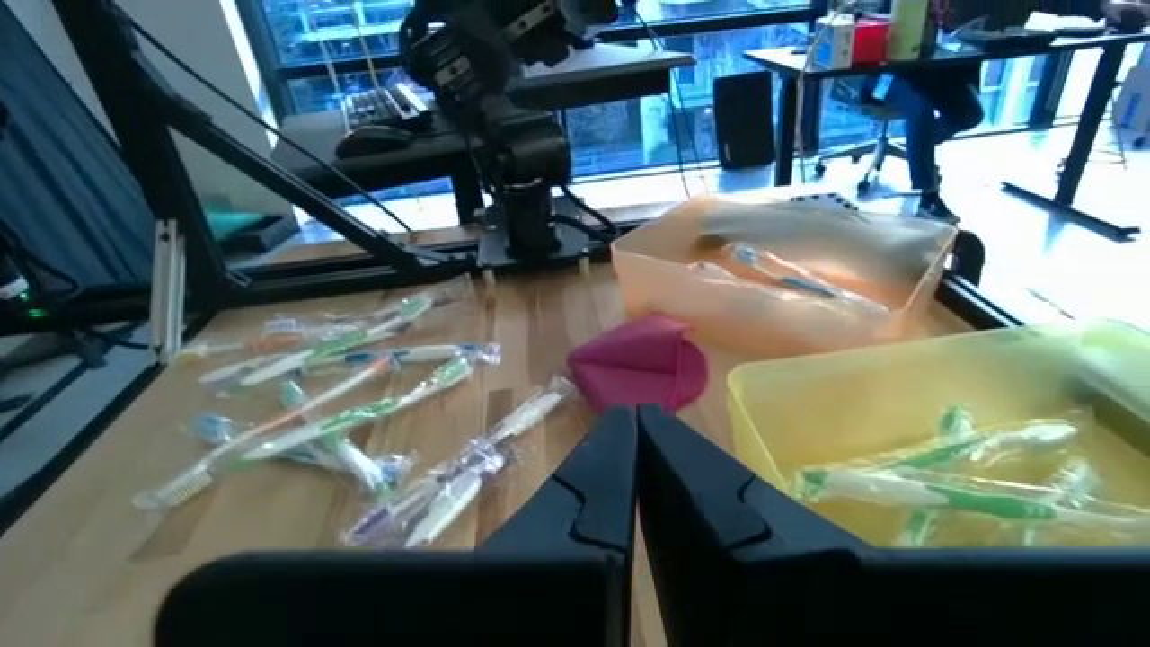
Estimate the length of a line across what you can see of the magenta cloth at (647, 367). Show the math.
True size ≈ 9.4 cm
Endpoints: (587, 398), (693, 345)
Size in pixels = √((693 − 587)² + (398 − 345)²) = 119 px
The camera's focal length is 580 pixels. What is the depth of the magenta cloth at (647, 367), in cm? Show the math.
Distance = focal length × true size / size in pixels = 580 × 9.4 / 119 = 45.8 cm
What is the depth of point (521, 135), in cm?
60.0
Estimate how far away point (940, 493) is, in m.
0.307
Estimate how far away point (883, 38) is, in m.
2.108
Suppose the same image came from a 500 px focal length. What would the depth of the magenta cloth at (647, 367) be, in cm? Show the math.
Distance = focal length × true size / size in pixels = 500 × 9.4 / 119 = 39.5 cm
